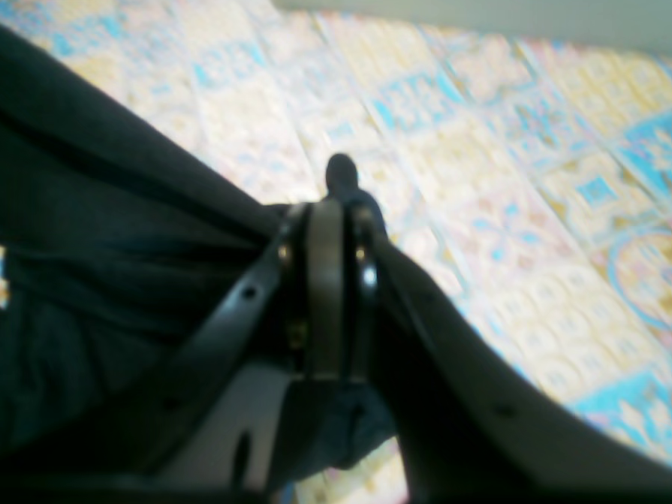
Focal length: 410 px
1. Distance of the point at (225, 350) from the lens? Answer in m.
about 0.068 metres
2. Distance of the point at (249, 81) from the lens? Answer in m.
about 0.500 metres
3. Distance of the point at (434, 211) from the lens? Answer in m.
about 0.375 metres
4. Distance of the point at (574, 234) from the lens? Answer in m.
about 0.346 metres
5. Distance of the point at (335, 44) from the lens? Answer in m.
about 0.519 metres
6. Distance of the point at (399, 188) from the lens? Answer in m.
about 0.391 metres
